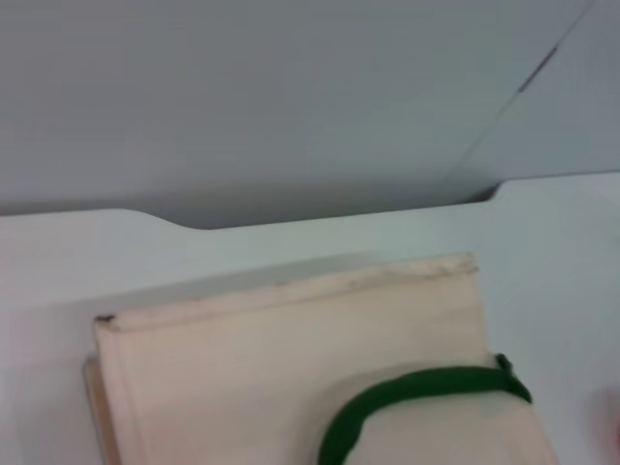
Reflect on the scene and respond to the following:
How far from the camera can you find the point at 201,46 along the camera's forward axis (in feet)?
1.012

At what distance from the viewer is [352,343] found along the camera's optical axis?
33.7 cm

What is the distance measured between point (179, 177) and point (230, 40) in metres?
0.108

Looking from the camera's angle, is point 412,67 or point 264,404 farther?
point 412,67

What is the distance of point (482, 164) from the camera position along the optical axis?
1.805 feet

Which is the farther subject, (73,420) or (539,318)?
(539,318)

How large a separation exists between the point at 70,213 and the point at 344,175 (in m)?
0.206

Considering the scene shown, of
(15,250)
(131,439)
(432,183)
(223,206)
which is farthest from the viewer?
(432,183)

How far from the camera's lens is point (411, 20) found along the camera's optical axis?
0.357m

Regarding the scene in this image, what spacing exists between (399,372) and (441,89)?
20.7 cm

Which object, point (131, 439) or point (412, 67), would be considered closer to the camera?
point (131, 439)

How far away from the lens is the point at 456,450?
32.6cm

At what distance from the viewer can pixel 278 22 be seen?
0.316 meters

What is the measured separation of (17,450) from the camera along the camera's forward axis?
0.928 ft

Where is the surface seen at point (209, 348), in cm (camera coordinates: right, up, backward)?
(-4.8, -5.8, -30.3)

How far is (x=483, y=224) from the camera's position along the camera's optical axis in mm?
538

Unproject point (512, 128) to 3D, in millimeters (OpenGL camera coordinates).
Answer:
(183, 93, -519)

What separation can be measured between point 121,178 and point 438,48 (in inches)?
8.65

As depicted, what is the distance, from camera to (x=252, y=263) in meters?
0.399

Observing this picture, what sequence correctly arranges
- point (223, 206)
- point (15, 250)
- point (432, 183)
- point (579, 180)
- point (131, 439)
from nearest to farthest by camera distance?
point (131, 439) < point (15, 250) < point (223, 206) < point (432, 183) < point (579, 180)

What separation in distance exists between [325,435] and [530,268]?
298mm

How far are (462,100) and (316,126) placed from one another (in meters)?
0.125

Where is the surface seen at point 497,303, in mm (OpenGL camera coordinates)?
(157, -56, -481)
